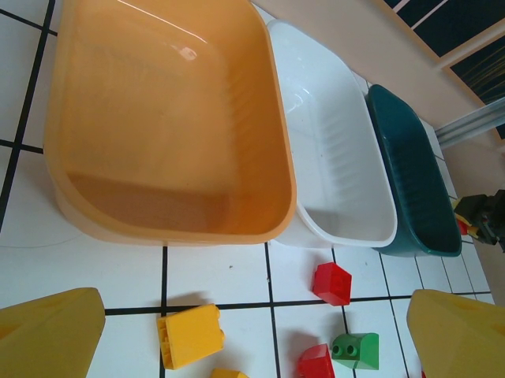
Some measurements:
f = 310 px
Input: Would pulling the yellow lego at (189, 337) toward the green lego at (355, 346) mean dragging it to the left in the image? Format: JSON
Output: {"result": "no"}
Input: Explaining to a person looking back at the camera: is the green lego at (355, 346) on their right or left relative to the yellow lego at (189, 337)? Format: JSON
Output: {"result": "left"}
